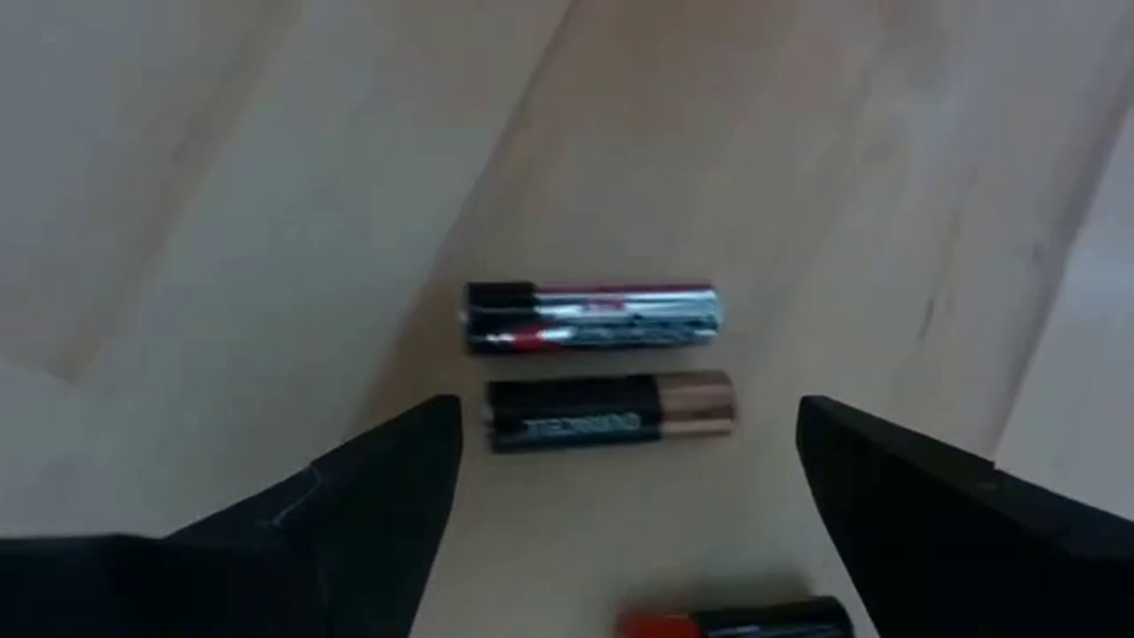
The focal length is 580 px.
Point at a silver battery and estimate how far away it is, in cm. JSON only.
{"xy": [594, 316], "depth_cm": 10.9}
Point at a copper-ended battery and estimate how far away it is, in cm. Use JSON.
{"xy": [612, 412], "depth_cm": 10.9}
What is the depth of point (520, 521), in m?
0.12
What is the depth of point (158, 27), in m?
0.11
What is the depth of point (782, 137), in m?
0.13
